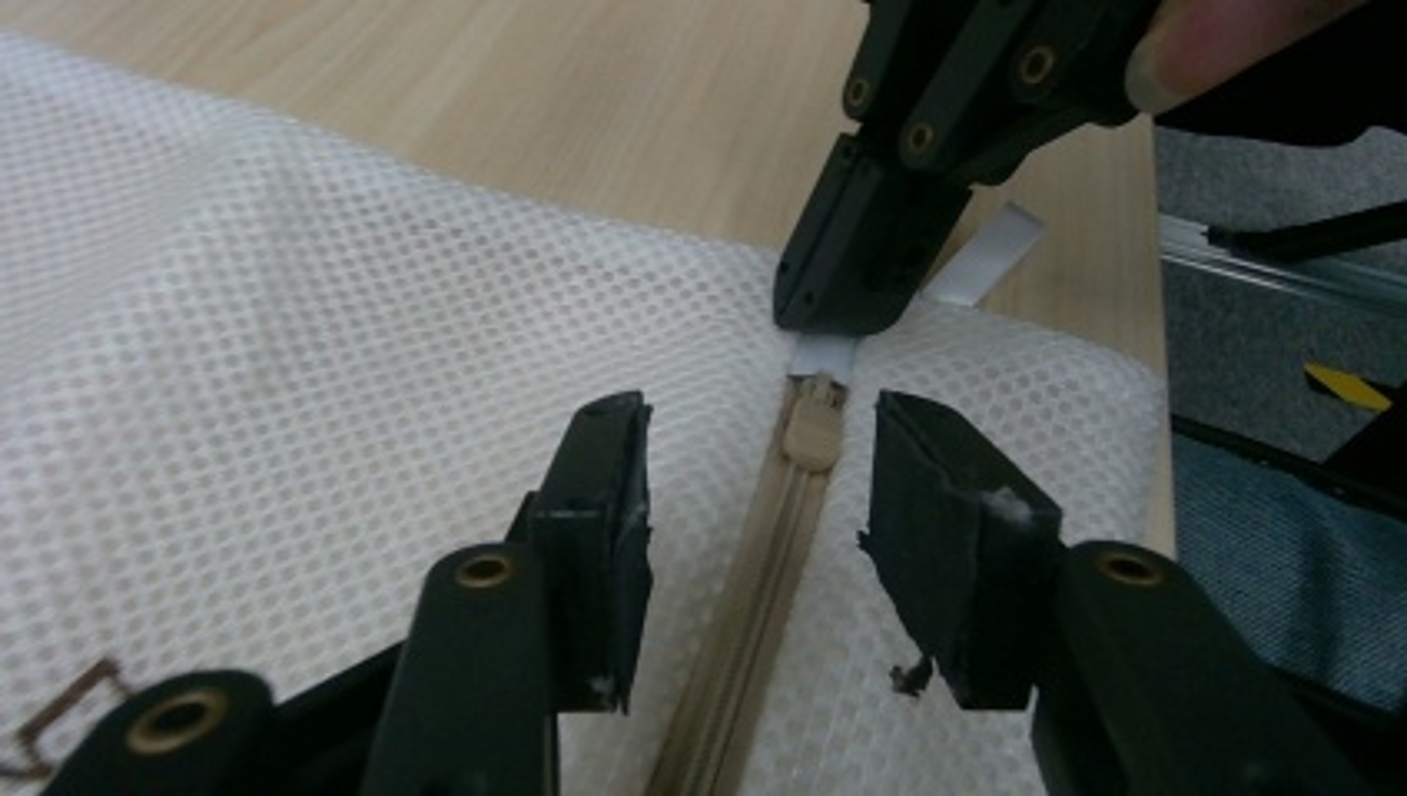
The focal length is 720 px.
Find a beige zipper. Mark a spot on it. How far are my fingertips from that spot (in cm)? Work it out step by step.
Where the fingertips would meet: pixel (764, 446), depth ≈ 11.4 cm
Beige zipper: pixel (715, 718), depth ≈ 12.1 cm
Forward = object depth - fingertip depth = 12.1 - 11.4 = 0.7 cm
Right of the fingertips ≈ -0.8 cm
Down from the fingertips ≈ 4.6 cm
Total distance = √(forward² + right² + down²) = √(0.7² + (-0.8)² + 4.6²) = 4.7 cm
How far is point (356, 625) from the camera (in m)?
0.120
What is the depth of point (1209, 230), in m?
1.247
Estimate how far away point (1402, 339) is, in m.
1.180
